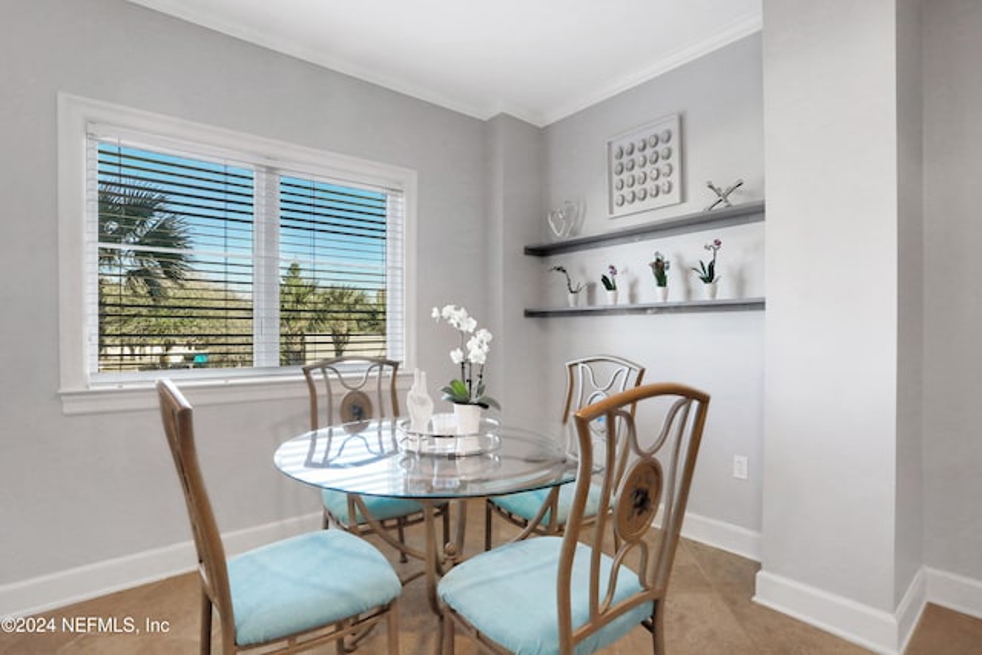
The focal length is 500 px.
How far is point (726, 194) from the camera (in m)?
2.557
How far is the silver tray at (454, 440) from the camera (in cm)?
176.5
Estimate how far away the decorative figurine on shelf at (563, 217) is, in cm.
344.5
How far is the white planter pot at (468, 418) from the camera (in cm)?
180.0
